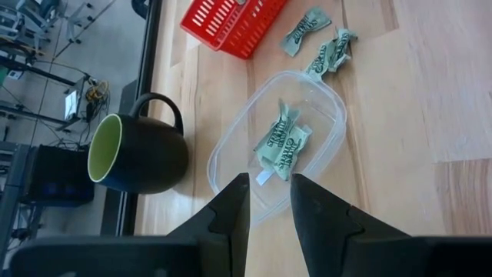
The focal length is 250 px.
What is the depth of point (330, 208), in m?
0.072
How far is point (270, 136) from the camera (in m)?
0.259
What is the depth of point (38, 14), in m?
3.272
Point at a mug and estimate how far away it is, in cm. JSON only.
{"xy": [138, 152], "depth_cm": 28.7}
